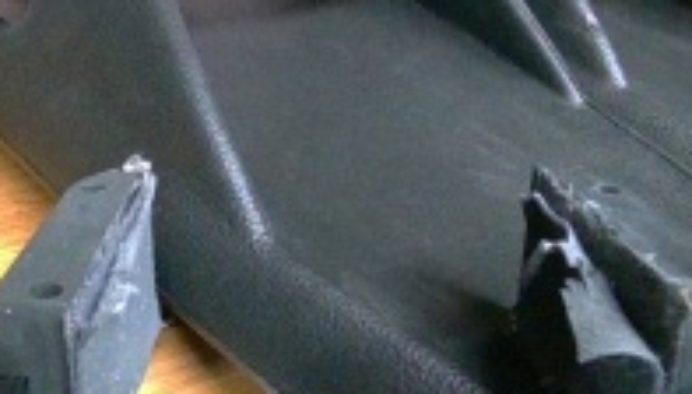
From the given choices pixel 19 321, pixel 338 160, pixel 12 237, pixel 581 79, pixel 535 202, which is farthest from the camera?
pixel 581 79

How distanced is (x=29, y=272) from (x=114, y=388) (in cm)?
1.6

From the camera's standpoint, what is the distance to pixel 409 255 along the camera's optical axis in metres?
0.117

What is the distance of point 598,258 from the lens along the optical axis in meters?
0.089

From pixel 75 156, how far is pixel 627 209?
0.080 meters

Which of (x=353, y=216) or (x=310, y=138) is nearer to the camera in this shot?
(x=353, y=216)

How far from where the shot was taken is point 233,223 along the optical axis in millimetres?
99

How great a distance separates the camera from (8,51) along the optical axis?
0.136m

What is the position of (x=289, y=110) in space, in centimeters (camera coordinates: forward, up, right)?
(16.2, 1.8, -1.2)

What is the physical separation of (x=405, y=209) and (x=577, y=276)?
0.156 feet

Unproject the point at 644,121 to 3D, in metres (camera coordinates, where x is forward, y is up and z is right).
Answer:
(0.187, 0.018, 0.070)

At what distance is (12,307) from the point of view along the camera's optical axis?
0.067 meters

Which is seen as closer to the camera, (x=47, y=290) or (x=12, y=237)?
(x=47, y=290)

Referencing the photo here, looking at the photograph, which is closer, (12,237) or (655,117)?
(12,237)

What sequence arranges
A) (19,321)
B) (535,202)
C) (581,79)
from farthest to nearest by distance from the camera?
(581,79), (535,202), (19,321)

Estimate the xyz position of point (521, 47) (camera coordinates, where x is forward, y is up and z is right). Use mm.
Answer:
(197, 38, 44)

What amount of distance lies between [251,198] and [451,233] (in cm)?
3.9

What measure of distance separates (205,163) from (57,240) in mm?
29

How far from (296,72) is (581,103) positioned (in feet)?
0.230

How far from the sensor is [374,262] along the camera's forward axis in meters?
0.111

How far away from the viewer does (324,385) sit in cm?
9.4

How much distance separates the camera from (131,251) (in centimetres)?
8.7

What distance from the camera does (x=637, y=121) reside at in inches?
7.35
